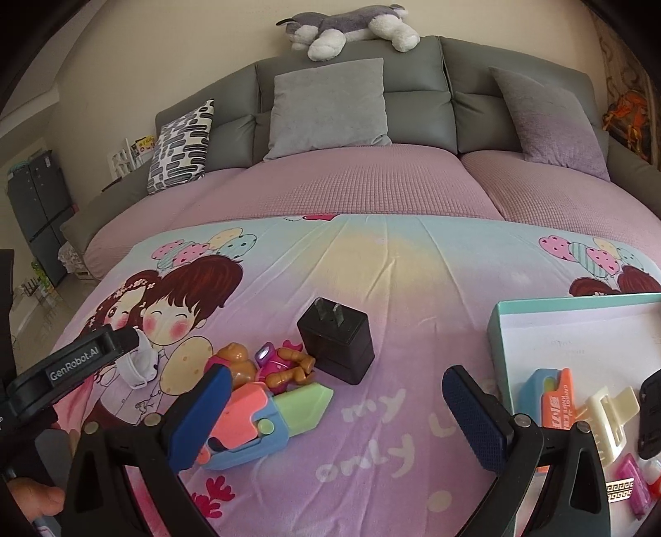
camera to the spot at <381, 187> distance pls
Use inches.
about 16.5 in
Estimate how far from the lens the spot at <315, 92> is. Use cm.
about 63.1 cm
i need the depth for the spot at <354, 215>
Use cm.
about 34.7 cm
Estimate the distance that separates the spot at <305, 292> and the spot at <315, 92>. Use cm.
about 75.4 cm
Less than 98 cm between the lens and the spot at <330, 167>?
yes
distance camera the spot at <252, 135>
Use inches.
about 34.7 in
